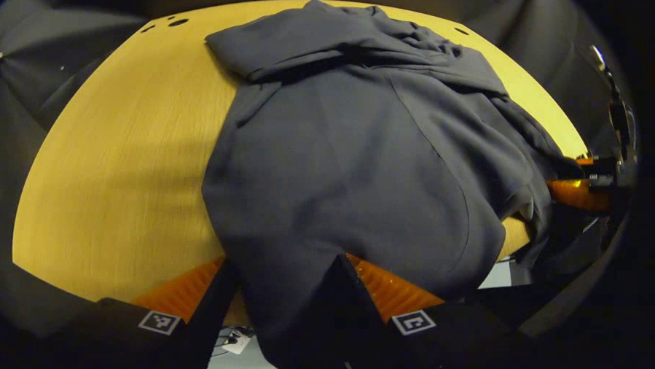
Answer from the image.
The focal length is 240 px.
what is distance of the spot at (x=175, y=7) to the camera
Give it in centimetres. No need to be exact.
Looks like 36cm.
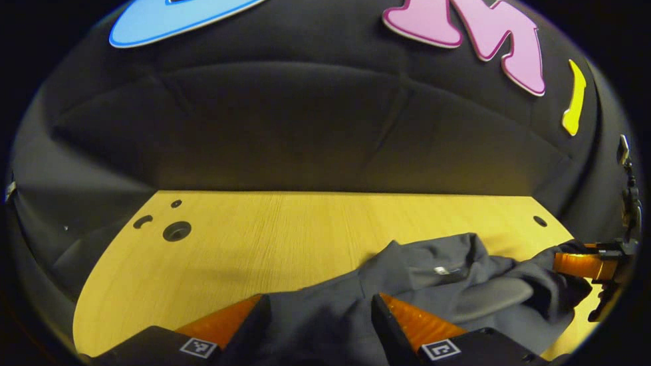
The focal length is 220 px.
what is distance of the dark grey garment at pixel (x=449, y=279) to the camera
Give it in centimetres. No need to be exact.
Looks like 22cm.
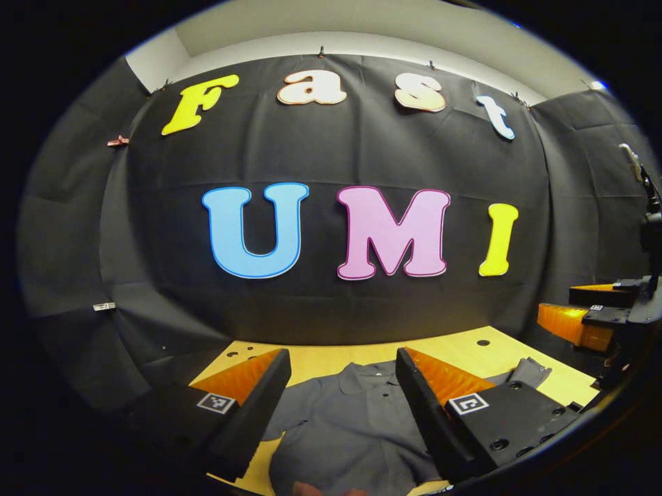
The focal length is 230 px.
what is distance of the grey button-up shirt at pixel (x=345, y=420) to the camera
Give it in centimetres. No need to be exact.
Looks like 34cm.
